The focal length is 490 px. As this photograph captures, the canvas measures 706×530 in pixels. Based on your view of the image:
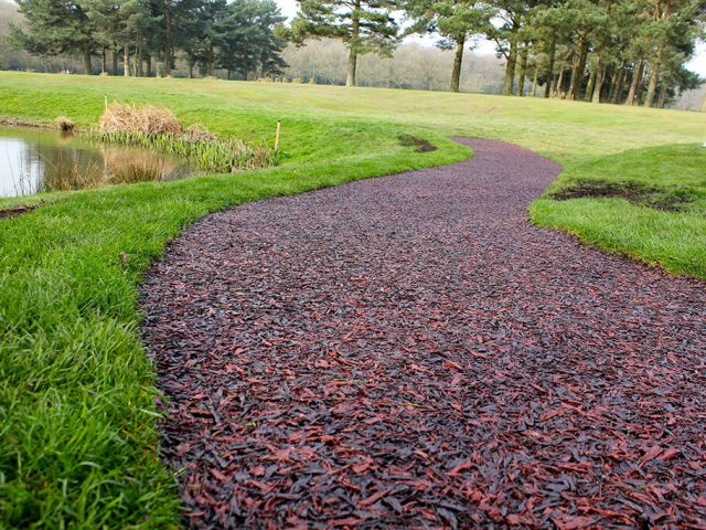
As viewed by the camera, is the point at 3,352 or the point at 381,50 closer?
the point at 3,352

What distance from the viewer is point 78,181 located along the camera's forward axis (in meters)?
10.3

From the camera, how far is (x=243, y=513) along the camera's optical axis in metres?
1.76

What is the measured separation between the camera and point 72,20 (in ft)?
168

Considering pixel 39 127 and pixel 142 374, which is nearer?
pixel 142 374

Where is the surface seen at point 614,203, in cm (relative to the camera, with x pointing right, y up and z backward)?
(442, 103, -831)

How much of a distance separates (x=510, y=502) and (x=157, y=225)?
14.6 ft

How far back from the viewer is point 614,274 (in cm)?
494

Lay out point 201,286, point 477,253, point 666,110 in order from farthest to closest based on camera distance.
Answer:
point 666,110, point 477,253, point 201,286

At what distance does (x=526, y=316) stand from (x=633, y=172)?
34.9 feet

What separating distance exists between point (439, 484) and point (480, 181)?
32.5ft

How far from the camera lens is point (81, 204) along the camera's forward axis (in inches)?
231

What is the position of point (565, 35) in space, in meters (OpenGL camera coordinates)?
(17.88, 19.27, -41.44)

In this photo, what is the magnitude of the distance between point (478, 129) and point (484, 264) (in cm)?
2222

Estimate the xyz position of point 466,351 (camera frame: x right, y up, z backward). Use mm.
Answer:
(712, -545, -3098)

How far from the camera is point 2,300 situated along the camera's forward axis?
9.08 ft

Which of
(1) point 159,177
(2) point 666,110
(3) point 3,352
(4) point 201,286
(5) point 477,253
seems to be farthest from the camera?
(2) point 666,110

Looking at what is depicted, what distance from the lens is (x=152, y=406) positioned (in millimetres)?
2193

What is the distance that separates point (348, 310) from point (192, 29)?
61.1m

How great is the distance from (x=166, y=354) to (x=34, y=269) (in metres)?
1.45

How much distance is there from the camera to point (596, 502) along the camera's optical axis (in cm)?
192

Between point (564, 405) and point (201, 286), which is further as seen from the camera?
point (201, 286)

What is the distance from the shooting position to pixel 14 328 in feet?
8.11
